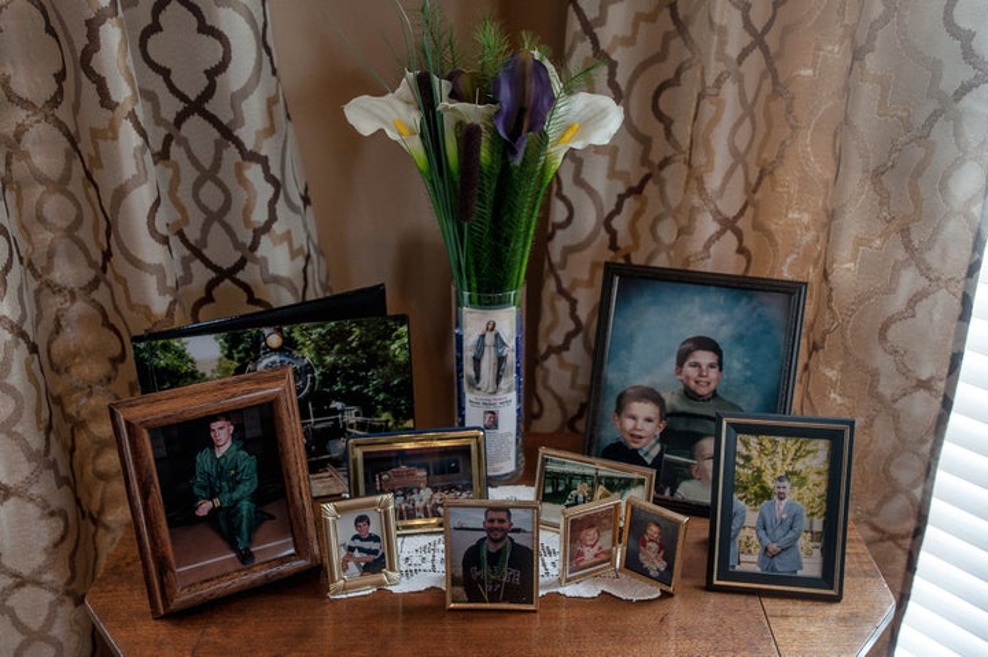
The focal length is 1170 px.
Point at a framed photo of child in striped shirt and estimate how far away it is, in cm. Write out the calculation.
Location: (360, 543)
Edge pixels: (353, 591), (365, 497)
Size in pixels = sqrt((365 - 353)^2 + (591 - 497)^2) = 95 px
Actual size: about 8.9 cm
Distance = focal length * actual size / size in pixels = 1170 * 8.9 / 95 = 109.6 cm
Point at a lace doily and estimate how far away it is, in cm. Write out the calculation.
Location: (434, 563)
Edge pixels: (398, 549), (659, 590)
Size in pixels = sqrt((659 - 398)^2 + (590 - 549)^2) = 264 px
Actual size: about 25.4 cm
Distance = focal length * actual size / size in pixels = 1170 * 25.4 / 264 = 112.6 cm
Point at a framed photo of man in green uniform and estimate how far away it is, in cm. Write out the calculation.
Location: (217, 486)
Edge pixels: (212, 598), (220, 381)
Size in pixels = sqrt((220 - 212)^2 + (598 - 381)^2) = 217 px
Actual size: about 19.8 cm
Distance = focal length * actual size / size in pixels = 1170 * 19.8 / 217 = 106.8 cm
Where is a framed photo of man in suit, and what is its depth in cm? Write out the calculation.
Location: (780, 505)
Edge pixels: (777, 593), (785, 416)
Size in pixels = sqrt((785 - 777)^2 + (593 - 416)^2) = 177 px
Actual size: about 16.5 cm
Distance = focal length * actual size / size in pixels = 1170 * 16.5 / 177 = 109.1 cm
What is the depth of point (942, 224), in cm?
115.4
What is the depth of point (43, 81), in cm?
114.7
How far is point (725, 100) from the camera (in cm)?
123.3
